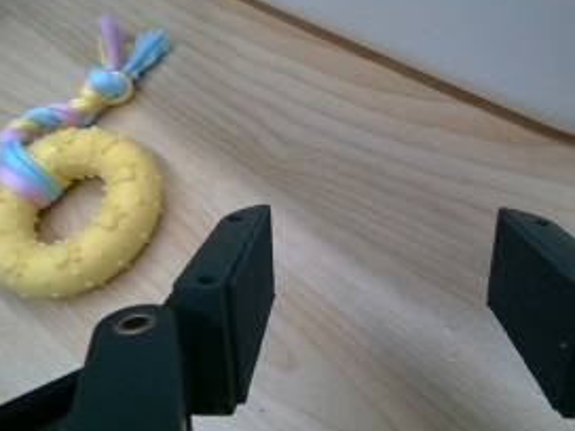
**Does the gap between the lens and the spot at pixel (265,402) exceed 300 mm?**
Nope

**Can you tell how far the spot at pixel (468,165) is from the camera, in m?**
0.162 m

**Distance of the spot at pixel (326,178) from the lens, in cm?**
17.6 cm

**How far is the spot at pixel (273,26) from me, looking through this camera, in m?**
0.223 m

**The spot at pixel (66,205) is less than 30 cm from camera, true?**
Yep

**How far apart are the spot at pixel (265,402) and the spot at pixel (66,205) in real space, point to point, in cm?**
11.7 cm

